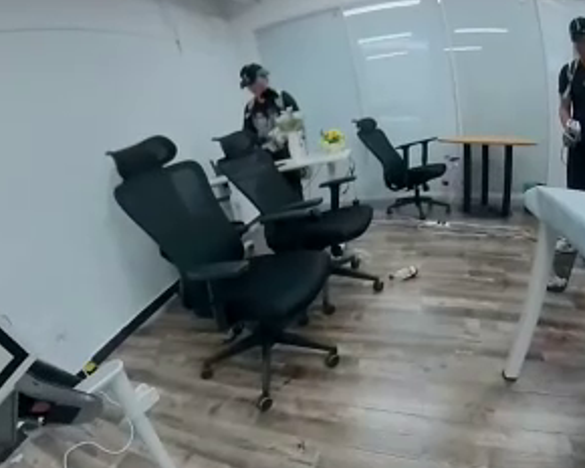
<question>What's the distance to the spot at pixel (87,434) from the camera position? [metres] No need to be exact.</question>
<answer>1.01 metres</answer>
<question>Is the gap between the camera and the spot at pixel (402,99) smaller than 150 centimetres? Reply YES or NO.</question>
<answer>NO</answer>
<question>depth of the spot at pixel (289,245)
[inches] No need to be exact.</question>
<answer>68 inches</answer>
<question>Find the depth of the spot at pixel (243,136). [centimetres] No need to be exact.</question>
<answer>202 centimetres</answer>
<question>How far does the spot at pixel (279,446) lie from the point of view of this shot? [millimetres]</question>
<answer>928 millimetres</answer>
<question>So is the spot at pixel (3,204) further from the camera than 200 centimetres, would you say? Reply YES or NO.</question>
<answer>NO</answer>
